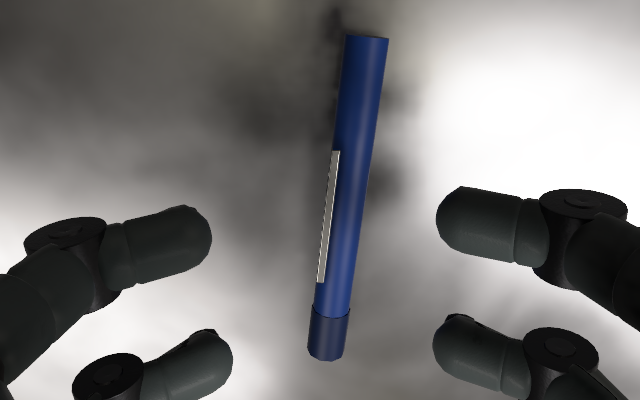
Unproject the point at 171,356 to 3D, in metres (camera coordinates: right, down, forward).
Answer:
(-0.037, 0.039, 0.120)

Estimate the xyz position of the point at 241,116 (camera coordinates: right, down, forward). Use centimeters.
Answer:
(-2.7, -2.9, 16.7)

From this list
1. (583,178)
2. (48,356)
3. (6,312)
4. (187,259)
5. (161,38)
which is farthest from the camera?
(48,356)

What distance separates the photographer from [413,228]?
0.184 m

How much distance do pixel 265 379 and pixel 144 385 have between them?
10.3cm

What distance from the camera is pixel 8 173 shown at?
17.3 cm

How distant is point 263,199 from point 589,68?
0.395 feet

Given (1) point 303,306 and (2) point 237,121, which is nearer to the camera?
(2) point 237,121

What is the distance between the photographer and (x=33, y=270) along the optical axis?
0.088 meters

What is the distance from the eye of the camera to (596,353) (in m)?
0.110

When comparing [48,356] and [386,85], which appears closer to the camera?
[386,85]

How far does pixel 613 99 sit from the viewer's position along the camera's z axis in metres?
0.166

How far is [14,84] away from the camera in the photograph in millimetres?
162

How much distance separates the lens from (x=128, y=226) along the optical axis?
105 mm

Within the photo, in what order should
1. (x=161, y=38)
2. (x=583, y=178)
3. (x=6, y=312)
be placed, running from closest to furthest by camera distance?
1. (x=6, y=312)
2. (x=161, y=38)
3. (x=583, y=178)

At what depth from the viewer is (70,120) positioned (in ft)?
0.546

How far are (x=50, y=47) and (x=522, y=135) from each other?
6.36 inches

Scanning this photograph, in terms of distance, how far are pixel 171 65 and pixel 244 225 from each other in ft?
0.203

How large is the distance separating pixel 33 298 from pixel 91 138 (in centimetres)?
9.7

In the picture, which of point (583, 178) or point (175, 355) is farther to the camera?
point (583, 178)

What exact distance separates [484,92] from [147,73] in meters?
0.113

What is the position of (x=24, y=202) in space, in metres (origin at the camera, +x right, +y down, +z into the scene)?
(-0.108, 0.001, 0.178)

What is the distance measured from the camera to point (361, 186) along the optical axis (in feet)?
0.536
